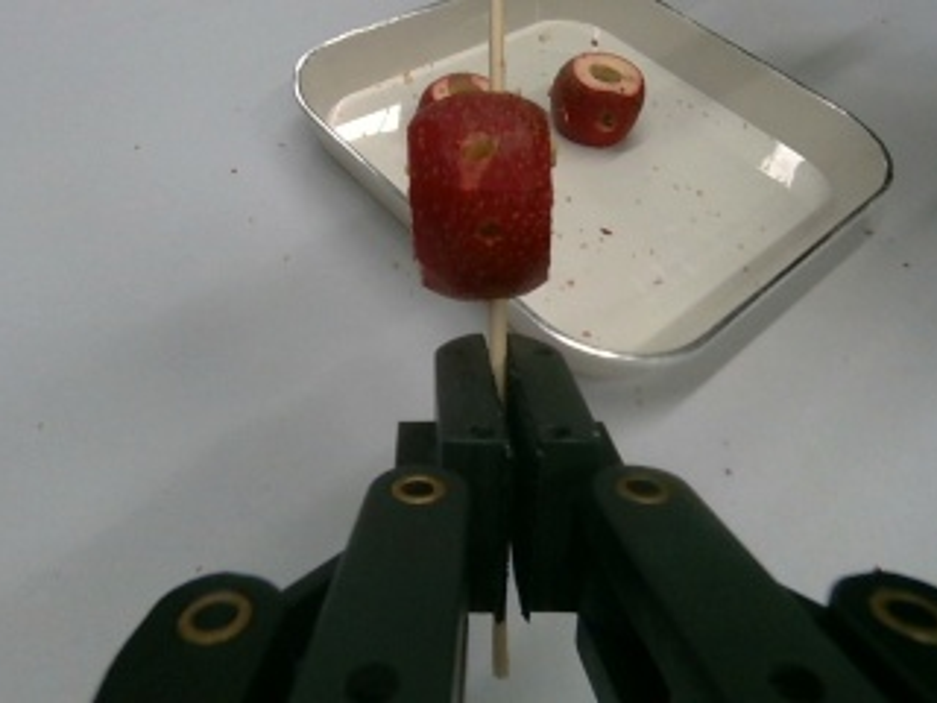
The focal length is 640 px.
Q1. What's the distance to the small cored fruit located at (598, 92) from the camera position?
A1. 19.6cm

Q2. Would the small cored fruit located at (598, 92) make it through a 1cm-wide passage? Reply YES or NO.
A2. NO

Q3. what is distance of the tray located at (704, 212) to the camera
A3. 19.9cm

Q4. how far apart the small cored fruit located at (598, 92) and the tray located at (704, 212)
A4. 5.0cm

